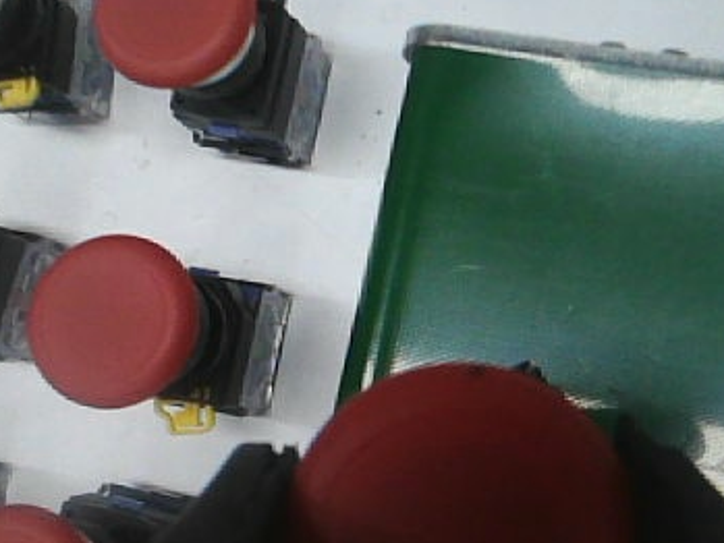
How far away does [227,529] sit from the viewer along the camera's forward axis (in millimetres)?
97

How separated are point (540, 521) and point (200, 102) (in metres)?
0.19

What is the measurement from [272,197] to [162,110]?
45 millimetres

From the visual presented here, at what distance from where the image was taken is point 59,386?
0.745ft

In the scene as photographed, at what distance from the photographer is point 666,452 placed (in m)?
0.11

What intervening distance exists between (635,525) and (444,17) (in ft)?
0.70

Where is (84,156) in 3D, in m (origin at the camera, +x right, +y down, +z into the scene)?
(-0.083, -0.035, 0.317)

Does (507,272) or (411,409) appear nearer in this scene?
(411,409)

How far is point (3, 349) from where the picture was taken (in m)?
0.29

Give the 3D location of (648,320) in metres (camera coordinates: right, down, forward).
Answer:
(0.058, 0.010, 0.202)

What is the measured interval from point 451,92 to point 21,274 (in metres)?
0.14

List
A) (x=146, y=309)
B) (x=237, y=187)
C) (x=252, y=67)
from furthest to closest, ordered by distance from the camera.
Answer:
1. (x=237, y=187)
2. (x=252, y=67)
3. (x=146, y=309)

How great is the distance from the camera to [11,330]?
0.967ft

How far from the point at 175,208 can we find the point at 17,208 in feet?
0.16

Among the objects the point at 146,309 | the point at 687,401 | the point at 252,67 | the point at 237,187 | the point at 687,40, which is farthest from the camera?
the point at 237,187

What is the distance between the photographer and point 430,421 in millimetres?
108

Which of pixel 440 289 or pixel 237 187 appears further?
pixel 237 187

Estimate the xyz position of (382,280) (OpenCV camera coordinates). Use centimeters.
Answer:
(0.4, 0.2, 21.9)

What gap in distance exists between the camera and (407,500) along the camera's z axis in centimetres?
10.5

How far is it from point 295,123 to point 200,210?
44 mm

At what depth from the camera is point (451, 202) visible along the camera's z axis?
0.708ft

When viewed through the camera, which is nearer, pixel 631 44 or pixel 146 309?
pixel 146 309

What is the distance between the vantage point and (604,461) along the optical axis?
10.8 cm
